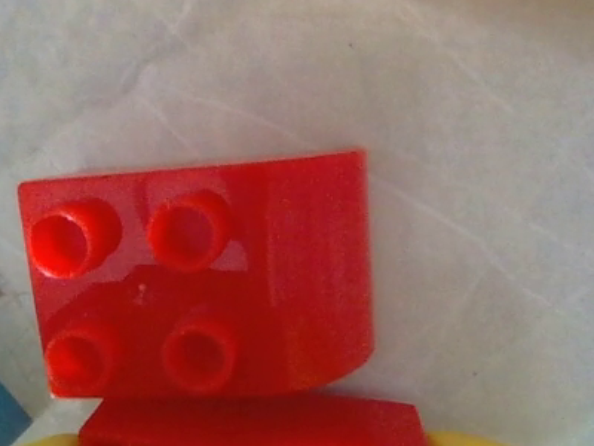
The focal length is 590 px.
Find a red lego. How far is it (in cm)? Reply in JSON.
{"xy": [201, 278], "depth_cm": 7.5}
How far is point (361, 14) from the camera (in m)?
0.085
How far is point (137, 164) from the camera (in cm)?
9.5
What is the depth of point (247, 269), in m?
0.075
